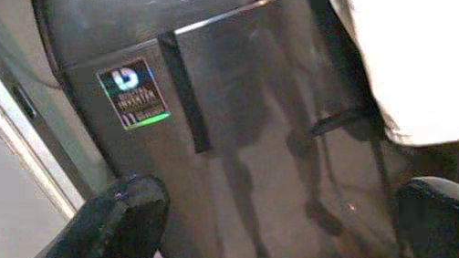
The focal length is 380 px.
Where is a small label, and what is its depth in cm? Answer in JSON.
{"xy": [130, 87], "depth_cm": 34.5}
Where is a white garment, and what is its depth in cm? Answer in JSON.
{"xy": [440, 11], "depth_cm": 30.5}
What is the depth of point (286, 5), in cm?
34.3
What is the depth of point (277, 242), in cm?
48.4
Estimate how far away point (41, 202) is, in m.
0.328
